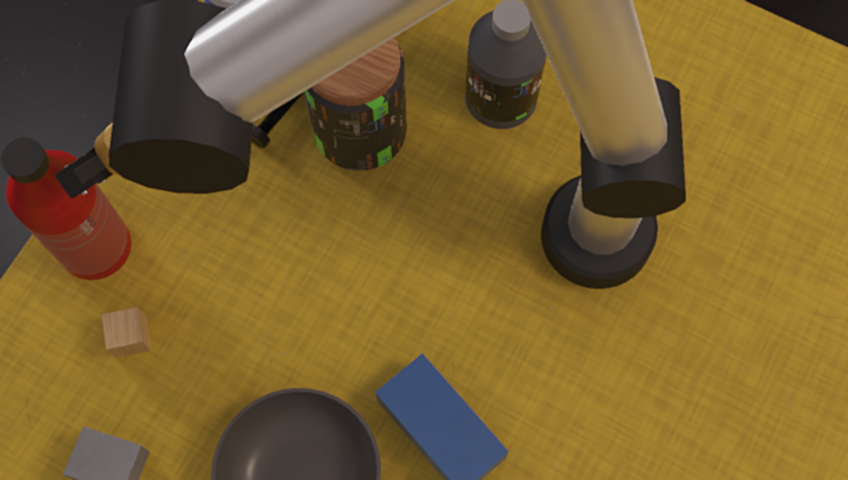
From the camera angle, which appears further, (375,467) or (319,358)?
(319,358)

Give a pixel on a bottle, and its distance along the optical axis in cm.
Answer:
[504, 67], 92.5 cm

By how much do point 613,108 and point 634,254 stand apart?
0.273m

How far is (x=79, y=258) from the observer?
92.1 cm

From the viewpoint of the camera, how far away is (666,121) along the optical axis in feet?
2.577

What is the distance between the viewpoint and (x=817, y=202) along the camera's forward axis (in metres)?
0.996

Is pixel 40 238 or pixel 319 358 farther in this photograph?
pixel 319 358

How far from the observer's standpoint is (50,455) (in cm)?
92.4

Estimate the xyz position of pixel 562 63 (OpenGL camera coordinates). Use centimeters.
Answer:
(7.8, 10.0, -64.7)

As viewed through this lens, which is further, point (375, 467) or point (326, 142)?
point (326, 142)

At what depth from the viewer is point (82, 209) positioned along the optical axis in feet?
2.821

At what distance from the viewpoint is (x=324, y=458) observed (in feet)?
3.013

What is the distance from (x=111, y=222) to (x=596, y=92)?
438 mm

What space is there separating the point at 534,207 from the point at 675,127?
22.4cm

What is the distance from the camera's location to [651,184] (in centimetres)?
77.1

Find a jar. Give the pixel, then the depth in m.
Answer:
(361, 110), 0.894 m

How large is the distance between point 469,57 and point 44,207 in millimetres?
357

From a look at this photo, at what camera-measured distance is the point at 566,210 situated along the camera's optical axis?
956 millimetres

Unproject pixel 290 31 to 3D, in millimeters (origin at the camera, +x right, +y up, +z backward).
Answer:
(-64, 101, -554)
